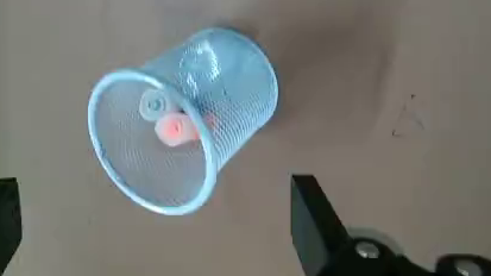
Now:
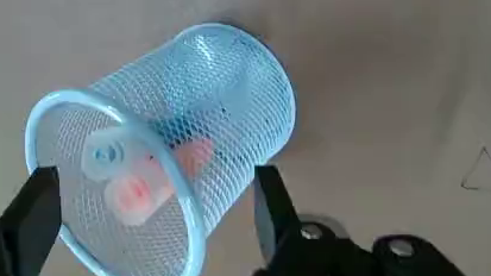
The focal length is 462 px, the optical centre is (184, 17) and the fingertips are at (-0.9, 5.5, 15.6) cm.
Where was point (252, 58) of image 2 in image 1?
[245, 52]
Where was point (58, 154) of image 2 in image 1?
[113, 119]
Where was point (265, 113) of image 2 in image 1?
[256, 93]
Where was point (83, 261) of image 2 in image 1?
[125, 191]
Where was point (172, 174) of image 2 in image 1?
[198, 121]
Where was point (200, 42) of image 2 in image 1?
[207, 42]
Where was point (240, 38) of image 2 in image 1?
[236, 38]
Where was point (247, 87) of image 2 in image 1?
[242, 74]
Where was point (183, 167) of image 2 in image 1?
[204, 120]
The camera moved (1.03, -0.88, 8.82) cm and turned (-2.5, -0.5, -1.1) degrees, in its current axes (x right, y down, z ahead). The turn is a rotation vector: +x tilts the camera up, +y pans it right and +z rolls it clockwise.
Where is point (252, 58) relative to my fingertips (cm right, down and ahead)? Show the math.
Same point in image 1: (245, 52)
Lens distortion: small
With the camera's turn undone = (245, 52) rotated by (2.5, 0.5, 1.1) degrees = (248, 33)
Disparity in y = 33 - 58 = -25 px
Pixels from centre = 33 - 17 = 16 px
Depth = (focal length · move down - pixels from centre · move ahead) / disparity = (462 · (-0.88) - 16 · 8.82) / (-25) = (-406.56 - 141.12) / (-25) = -547.68 / (-25) = 21.9 cm
Right of the camera = (x - centre x) · depth / focal length = (252 - 184) · 21.9 / 462 = 3.2 cm
Down from the camera = (y - centre y) · depth / focal length = (58 - 17) · 21.9 / 462 = 1.9 cm
Offset = (right, down, depth) - fingertips = (3.2, 1.9, 21.9) - (-0.9, 5.5, 15.6) = (4.1, -3.6, 6.3) cm
Between the fingers? no
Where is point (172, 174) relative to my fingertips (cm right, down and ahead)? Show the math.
Same point in image 1: (198, 121)
Lens distortion: small
With the camera's turn undone = (198, 121) rotated by (2.5, 0.5, 1.1) degrees = (200, 100)
Disparity in y = 100 - 174 = -74 px
Pixels from centre = 100 - 17 = 83 px
Depth = (focal length · move down - pixels from centre · move ahead) / disparity = (462 · (-0.88) - 83 · 8.82) / (-74) = (-406.56 - 732.06) / (-74) = -1138.62 / (-74) = 15.4 cm
Right of the camera = (x - centre x) · depth / focal length = (172 - 184) · 15.4 / 462 = -0.4 cm
Down from the camera = (y - centre y) · depth / focal length = (174 - 17) · 15.4 / 462 = 5.2 cm
Offset = (right, down, depth) - fingertips = (-0.4, 5.2, 15.4) - (-0.9, 5.5, 15.6) = (0.5, -0.3, -0.2) cm
Between the fingers? yes
